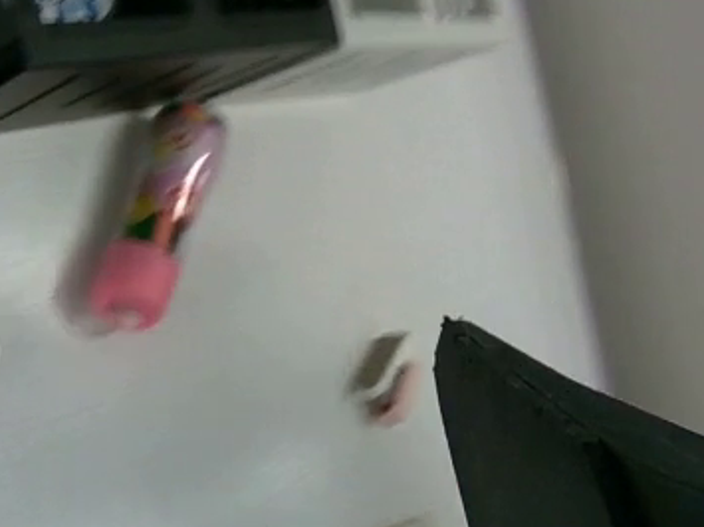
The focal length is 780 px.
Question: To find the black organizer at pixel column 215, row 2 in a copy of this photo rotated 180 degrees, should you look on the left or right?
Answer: right

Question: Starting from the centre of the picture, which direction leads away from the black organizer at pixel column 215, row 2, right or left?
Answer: right

